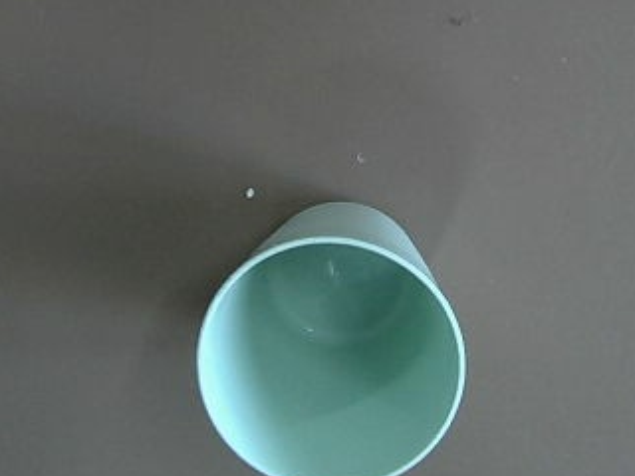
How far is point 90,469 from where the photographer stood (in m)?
0.371

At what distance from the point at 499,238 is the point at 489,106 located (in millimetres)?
50

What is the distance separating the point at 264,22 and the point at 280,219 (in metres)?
0.071

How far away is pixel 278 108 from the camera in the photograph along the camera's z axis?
32.5 centimetres

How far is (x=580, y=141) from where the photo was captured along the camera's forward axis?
0.321m

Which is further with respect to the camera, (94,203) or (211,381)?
(94,203)

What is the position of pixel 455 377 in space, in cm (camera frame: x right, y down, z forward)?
(3.9, 4.0, 26.1)

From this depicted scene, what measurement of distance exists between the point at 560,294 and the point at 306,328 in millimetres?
96

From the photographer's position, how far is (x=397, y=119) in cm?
32.3

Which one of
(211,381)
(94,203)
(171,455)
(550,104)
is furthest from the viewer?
(171,455)

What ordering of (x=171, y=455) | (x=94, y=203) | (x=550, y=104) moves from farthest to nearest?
(x=171, y=455), (x=94, y=203), (x=550, y=104)

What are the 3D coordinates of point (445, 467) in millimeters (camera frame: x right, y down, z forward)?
(50, 89, 361)

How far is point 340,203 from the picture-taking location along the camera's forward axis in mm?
330

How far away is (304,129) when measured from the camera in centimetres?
32.7

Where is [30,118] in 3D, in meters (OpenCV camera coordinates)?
(-0.101, -0.043, 0.332)

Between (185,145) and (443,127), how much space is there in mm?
92

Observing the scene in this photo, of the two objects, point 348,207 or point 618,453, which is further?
point 618,453

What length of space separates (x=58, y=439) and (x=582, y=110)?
234 mm

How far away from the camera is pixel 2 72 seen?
1.077 ft

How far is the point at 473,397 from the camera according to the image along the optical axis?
0.352 m

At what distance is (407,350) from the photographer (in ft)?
1.037

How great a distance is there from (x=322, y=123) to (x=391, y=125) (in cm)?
2.5

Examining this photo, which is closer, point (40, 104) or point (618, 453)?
point (40, 104)
